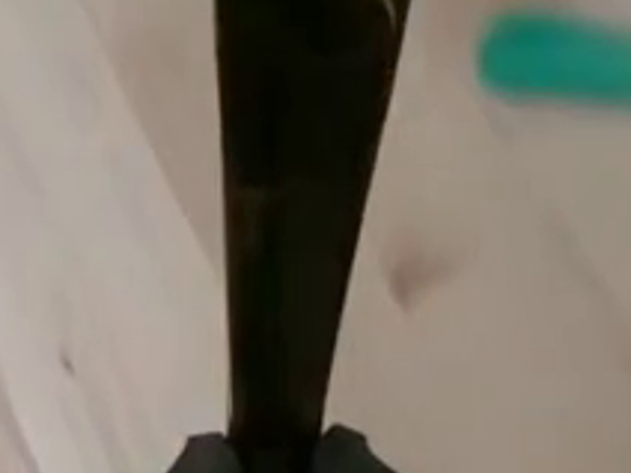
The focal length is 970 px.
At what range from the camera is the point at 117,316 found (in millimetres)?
320

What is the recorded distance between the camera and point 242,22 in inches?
3.33

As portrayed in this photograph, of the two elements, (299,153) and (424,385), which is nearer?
(299,153)

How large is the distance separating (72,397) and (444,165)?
0.483ft

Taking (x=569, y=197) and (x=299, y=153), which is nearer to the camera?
(x=299, y=153)

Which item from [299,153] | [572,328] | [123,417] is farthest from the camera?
[123,417]

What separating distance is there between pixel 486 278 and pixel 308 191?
18.3 cm

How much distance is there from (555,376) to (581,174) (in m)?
0.052

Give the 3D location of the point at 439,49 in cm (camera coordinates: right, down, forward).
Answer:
(3.3, -5.2, 28.3)

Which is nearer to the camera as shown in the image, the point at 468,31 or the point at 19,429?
the point at 468,31

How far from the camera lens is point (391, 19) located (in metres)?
0.087

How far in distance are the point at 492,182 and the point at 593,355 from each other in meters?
0.053

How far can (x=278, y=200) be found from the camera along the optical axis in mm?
90

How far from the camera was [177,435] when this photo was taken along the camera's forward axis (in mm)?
302

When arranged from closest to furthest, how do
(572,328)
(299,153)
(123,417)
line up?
(299,153), (572,328), (123,417)

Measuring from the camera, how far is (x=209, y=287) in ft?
1.002

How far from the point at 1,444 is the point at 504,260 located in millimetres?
190

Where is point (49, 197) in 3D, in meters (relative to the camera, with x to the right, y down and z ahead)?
(-0.096, -0.014, 0.341)

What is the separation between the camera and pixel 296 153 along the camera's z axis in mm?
89

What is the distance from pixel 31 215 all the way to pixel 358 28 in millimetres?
281

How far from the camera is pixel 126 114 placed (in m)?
0.330

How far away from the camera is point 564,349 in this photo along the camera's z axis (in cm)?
25.6

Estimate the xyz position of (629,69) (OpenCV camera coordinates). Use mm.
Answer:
(77, -41, 259)
